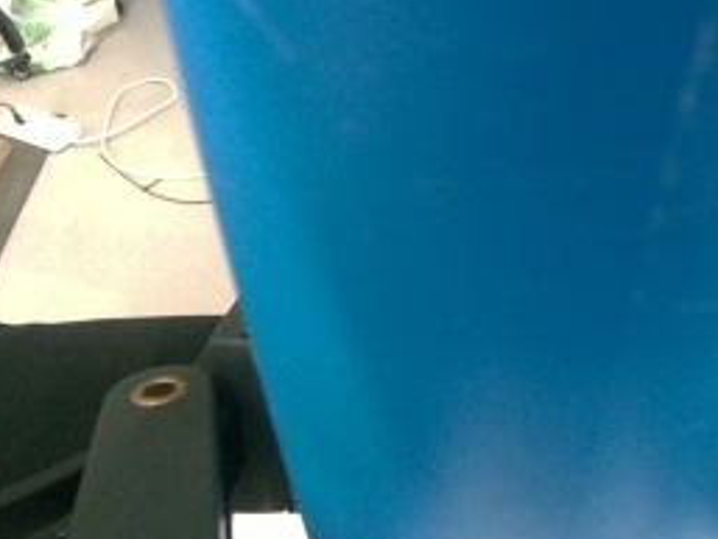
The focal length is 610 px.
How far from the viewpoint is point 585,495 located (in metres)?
0.059

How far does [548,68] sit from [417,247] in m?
0.016

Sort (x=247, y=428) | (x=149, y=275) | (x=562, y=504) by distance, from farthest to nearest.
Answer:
(x=149, y=275) → (x=247, y=428) → (x=562, y=504)

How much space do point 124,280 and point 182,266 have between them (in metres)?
0.145

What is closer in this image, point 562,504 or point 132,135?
point 562,504

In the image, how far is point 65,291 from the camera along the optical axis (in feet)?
5.097

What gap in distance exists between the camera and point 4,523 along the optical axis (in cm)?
7.1

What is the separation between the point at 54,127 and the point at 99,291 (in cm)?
94.8

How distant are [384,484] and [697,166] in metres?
0.043

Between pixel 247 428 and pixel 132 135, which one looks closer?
pixel 247 428

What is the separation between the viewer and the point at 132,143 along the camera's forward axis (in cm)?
202.2

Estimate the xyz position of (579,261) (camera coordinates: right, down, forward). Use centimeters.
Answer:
(1.6, -0.1, 4.3)

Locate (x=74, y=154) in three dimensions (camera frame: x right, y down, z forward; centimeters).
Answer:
(-90.5, -37.0, 203.5)

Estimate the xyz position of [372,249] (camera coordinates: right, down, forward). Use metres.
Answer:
(0.001, -0.002, 0.046)

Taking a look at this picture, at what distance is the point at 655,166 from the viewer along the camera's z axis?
0.038 meters

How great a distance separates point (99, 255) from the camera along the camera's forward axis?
1.637 m

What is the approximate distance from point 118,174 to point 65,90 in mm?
767

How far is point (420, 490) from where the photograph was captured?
2.44 inches

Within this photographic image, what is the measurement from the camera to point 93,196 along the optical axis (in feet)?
6.021

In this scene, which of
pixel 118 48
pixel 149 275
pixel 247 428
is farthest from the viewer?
pixel 118 48

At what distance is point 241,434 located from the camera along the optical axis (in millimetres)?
85

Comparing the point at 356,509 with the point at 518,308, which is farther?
the point at 356,509

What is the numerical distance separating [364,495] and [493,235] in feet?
0.119
